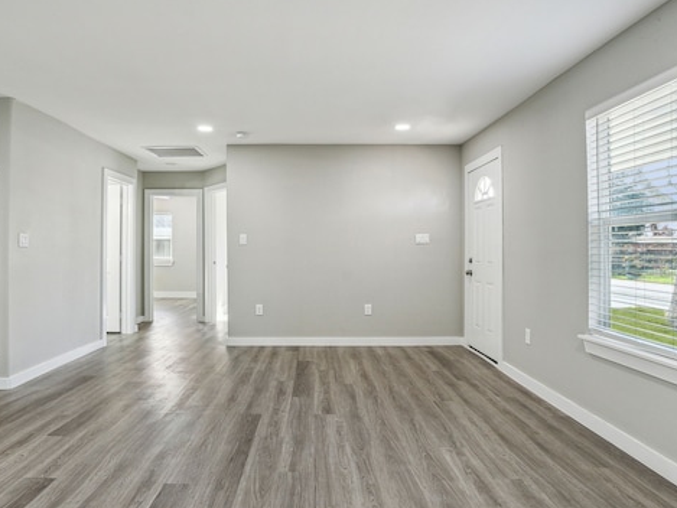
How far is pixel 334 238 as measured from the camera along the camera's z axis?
4.90m

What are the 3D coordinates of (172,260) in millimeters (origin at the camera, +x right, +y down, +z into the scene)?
(-3901, 150, 9515)

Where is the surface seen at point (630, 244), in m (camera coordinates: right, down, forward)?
(1.64, -0.05, 2.44)

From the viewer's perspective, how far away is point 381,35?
2.43 meters

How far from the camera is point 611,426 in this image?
253 cm

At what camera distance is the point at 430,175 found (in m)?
5.00

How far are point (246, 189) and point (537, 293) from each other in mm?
3225

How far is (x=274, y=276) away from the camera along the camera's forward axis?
15.9 feet

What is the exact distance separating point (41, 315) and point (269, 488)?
9.86ft

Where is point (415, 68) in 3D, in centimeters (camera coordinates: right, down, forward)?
(52, -127, 288)

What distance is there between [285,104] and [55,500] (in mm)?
3052

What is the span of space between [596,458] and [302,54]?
9.46 ft

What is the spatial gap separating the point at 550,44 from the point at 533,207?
127cm

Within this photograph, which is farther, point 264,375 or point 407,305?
point 407,305

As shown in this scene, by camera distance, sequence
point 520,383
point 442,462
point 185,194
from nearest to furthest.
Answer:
1. point 442,462
2. point 520,383
3. point 185,194

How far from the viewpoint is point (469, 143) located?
15.7 feet

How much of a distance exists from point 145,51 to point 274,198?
246cm

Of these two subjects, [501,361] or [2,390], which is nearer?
[2,390]

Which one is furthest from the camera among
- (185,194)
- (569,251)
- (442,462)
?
(185,194)

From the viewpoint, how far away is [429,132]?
4.44m

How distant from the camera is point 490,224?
4296mm

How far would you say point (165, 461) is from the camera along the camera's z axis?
216 centimetres

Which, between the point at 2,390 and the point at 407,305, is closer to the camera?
the point at 2,390
